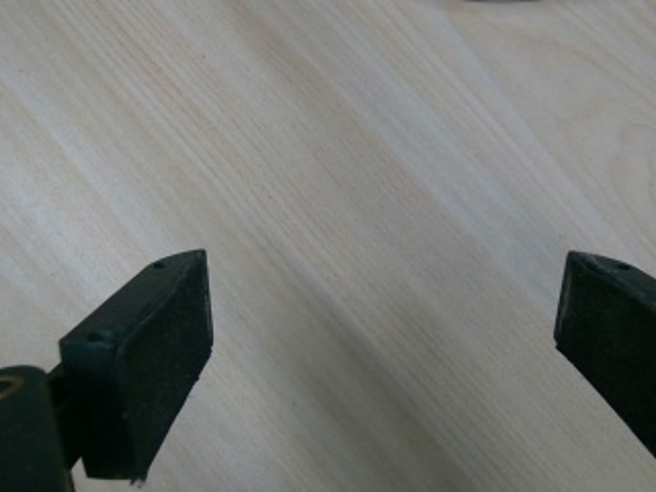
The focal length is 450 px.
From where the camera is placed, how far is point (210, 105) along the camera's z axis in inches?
5.85

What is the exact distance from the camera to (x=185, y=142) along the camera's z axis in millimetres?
146

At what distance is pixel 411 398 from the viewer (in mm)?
134

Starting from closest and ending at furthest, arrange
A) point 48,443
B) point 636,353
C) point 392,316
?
1. point 48,443
2. point 636,353
3. point 392,316

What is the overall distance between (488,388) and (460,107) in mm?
92

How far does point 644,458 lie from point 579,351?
77mm

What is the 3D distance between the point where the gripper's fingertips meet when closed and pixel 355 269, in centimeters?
2.8

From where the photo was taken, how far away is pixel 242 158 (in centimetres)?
14.6

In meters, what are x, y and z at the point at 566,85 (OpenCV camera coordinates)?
(0.083, -0.056, 0.151)

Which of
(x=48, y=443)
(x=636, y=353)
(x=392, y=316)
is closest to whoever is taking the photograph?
(x=48, y=443)

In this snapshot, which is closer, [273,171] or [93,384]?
[93,384]

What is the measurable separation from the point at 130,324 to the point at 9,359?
0.315 feet

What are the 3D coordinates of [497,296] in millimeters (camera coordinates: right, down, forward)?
(54, 16, 139)

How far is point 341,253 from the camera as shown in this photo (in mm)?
141

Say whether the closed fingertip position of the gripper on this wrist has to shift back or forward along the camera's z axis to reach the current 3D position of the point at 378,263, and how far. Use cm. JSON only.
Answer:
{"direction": "forward", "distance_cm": 2.8}

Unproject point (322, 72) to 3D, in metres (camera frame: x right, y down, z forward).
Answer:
(-0.002, -0.059, 0.151)

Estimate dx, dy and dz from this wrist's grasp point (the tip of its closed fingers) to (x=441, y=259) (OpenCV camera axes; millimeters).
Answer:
(23, -2, 29)

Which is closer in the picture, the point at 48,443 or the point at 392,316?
the point at 48,443

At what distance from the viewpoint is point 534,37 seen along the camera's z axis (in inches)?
6.04

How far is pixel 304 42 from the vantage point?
15.2cm

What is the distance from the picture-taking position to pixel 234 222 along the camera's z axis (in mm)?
142

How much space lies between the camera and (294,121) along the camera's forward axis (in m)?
0.15

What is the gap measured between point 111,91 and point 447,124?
0.11 metres

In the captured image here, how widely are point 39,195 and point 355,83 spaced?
0.354 feet

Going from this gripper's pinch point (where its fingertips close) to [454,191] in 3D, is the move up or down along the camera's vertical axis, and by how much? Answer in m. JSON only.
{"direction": "up", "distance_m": 0.024}

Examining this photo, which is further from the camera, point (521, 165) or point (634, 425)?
point (521, 165)
